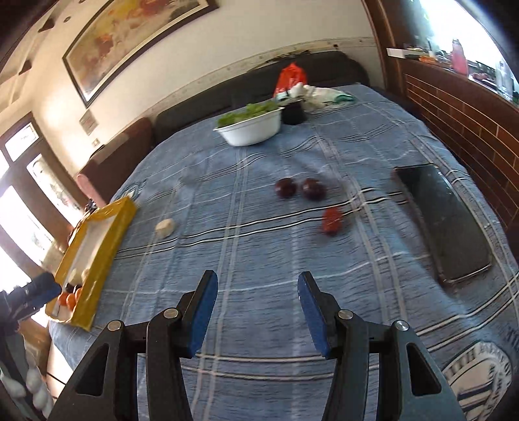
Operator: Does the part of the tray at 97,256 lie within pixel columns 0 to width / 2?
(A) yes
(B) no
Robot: (A)
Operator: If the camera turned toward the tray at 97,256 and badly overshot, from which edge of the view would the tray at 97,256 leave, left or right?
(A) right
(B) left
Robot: (A)
